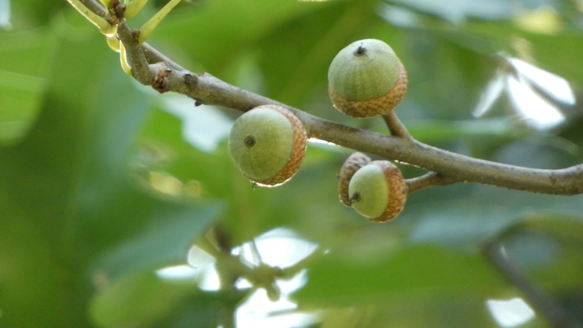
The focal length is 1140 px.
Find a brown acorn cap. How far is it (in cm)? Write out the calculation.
Location: (373, 103)
Edge pixels: (340, 111), (406, 89)
Size in the image = √((406 − 340)² + (111 − 89)²) = 70 px
Actual size ≈ 1.2 cm
Depth = focal length × actual size ÷ size in the image = 1140 × 1.2 ÷ 70 = 19.5 cm
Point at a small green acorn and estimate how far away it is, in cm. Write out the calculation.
Location: (267, 144)
Edge pixels: (264, 105), (271, 185)
Size in the image = √((271 − 264)² + (185 − 105)²) = 80 px
Actual size ≈ 1.3 cm
Depth = focal length × actual size ÷ size in the image = 1140 × 1.3 ÷ 80 = 18.5 cm
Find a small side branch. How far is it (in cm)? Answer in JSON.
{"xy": [428, 181], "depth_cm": 19.4}
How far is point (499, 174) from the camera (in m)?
0.188
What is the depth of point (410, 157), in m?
0.187
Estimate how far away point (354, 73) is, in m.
0.187
